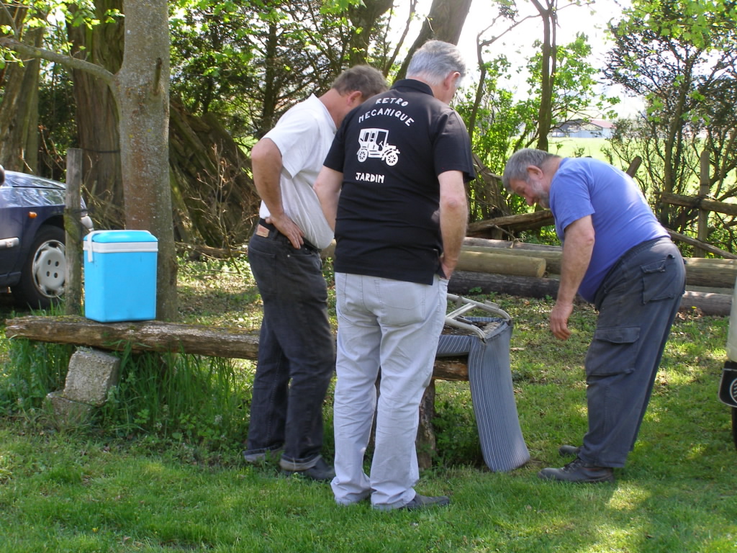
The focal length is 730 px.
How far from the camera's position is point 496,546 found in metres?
2.98

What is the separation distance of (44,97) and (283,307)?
11.5 m

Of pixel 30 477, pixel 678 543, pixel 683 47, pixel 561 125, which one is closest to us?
pixel 678 543

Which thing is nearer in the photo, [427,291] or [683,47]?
[427,291]

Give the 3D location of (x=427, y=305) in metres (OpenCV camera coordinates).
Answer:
(0.25, 0.12, 3.10)

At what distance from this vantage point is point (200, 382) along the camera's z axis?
174 inches

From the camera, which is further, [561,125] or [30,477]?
[561,125]

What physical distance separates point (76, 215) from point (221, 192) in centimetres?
542

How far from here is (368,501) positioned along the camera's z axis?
3424 millimetres

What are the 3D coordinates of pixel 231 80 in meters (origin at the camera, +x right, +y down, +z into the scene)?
(-2.61, -3.74, 13.84)

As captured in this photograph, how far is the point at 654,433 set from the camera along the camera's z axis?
4551 millimetres

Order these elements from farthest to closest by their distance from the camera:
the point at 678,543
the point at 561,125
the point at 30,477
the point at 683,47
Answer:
the point at 561,125 → the point at 683,47 → the point at 30,477 → the point at 678,543

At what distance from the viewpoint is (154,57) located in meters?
4.62

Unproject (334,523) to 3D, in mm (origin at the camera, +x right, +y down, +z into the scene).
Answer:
(-148, 1068, 3141)

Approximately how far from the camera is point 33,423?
4301 mm

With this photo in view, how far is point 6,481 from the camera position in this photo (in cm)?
355

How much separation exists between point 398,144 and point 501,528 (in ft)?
5.60

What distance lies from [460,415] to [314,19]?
34.6ft

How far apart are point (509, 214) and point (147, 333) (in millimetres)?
9308

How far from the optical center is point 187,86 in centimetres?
1380

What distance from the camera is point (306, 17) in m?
13.4

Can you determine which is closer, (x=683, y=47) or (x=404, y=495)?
(x=404, y=495)

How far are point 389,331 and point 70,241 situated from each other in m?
2.81
